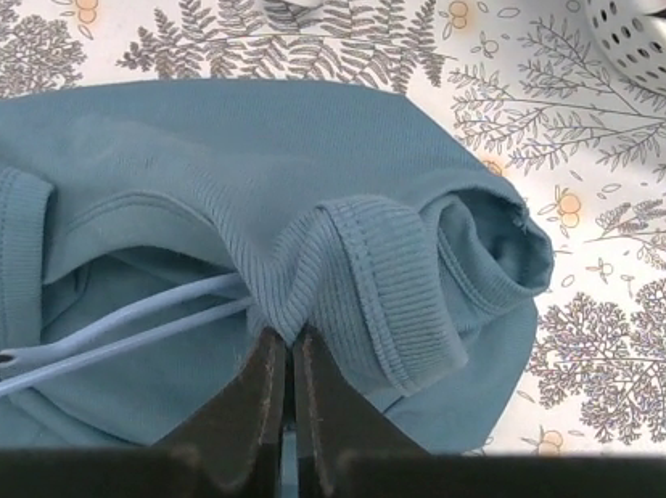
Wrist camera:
How far is pixel (50,143) to pixel (554,347), in centimeters? Digits only.
25.0

please estimate depth for pixel (206,100)
Measure in centimeters. Digits only.
28.8

Tell me how far into the scene pixel (50,143) sits, measured from the camera. Measure in centimeters. Digits only.
25.8

